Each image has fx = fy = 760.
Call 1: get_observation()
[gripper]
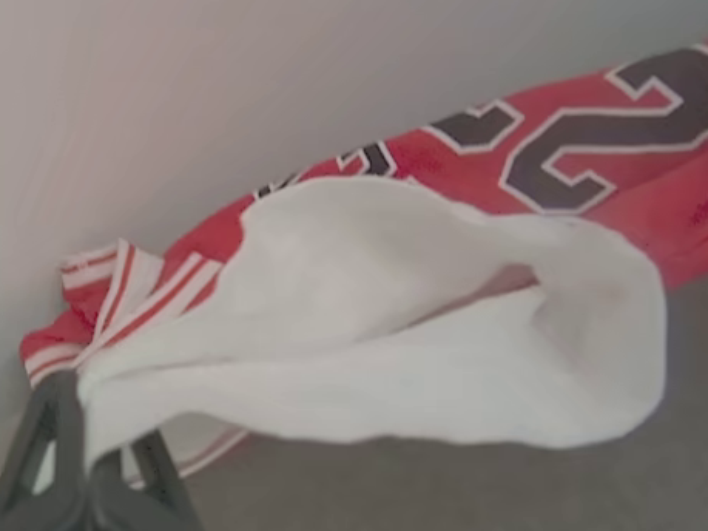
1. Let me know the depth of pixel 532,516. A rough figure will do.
26 cm
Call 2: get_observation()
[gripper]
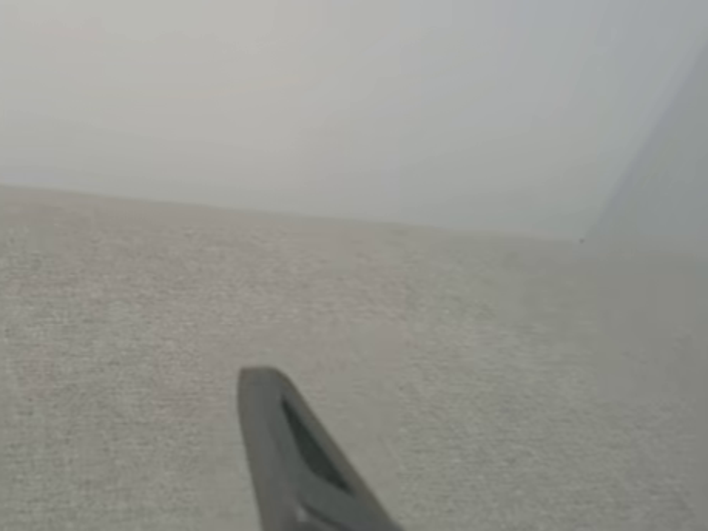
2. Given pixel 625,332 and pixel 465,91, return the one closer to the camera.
Pixel 625,332
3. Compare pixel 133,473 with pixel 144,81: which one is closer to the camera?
Pixel 133,473
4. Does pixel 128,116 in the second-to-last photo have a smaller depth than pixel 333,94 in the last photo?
Yes
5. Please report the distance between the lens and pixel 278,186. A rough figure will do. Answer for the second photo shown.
64 cm
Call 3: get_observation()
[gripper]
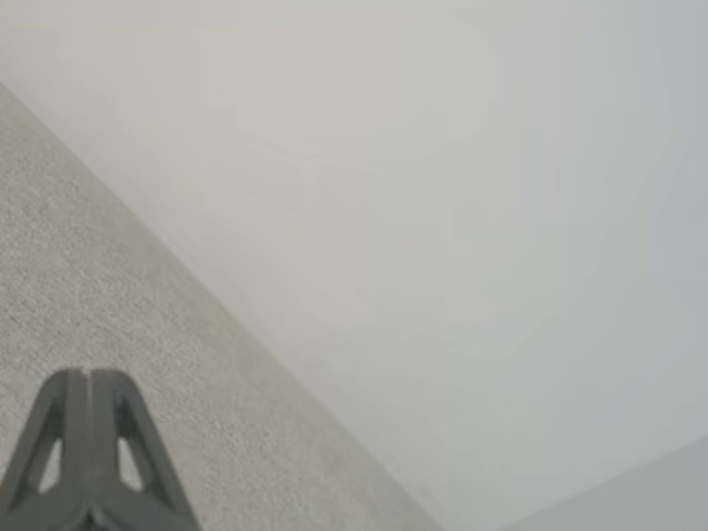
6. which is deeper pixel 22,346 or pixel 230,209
Pixel 230,209
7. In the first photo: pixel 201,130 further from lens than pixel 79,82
Yes
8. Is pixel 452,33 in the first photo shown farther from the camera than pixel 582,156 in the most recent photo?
No
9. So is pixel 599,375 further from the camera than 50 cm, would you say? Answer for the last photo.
Yes
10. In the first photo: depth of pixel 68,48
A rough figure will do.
28 cm
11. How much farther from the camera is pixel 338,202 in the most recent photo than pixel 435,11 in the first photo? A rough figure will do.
30 cm
